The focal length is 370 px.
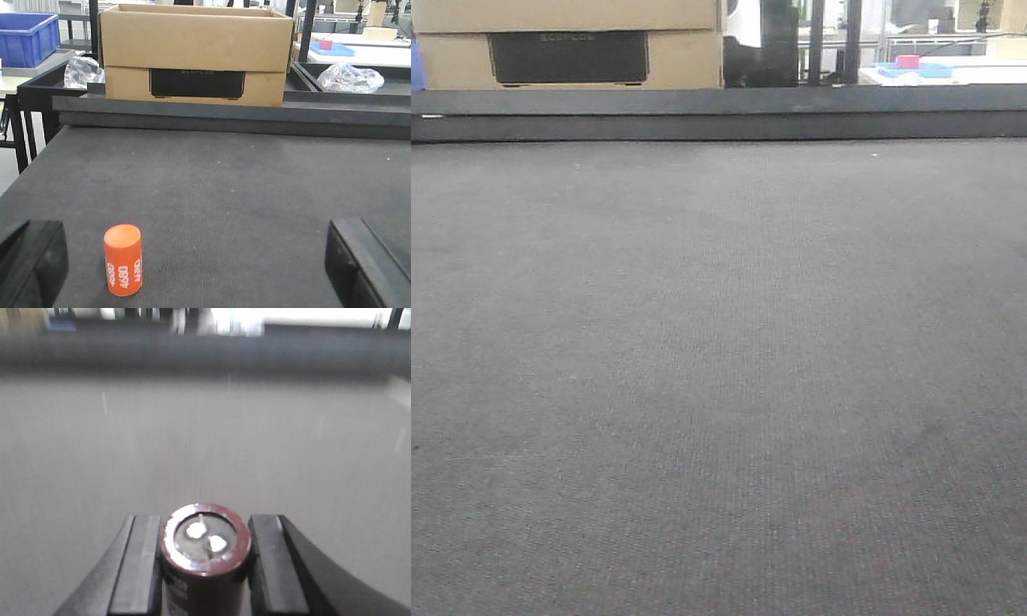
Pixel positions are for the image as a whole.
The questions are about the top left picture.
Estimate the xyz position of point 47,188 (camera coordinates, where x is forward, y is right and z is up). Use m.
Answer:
(0.711, -0.302, -0.065)

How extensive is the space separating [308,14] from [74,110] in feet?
4.51

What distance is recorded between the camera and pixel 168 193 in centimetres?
71.1

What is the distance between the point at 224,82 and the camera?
0.95m

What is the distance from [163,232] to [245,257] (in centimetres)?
13.5

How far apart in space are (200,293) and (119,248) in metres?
0.13

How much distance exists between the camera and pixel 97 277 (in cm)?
51.4

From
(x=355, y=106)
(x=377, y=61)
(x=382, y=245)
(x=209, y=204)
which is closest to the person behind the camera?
(x=382, y=245)

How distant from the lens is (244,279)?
0.53 m

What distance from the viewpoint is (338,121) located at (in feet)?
3.19

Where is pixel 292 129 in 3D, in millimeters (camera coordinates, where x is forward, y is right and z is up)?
(981, 227, 64)

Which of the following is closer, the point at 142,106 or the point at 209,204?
the point at 209,204

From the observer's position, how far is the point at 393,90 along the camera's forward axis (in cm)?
170.5

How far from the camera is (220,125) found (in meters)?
0.97

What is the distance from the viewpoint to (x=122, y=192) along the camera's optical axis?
706mm

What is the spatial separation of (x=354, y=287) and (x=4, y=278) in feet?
0.26

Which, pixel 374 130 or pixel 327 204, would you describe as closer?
pixel 327 204

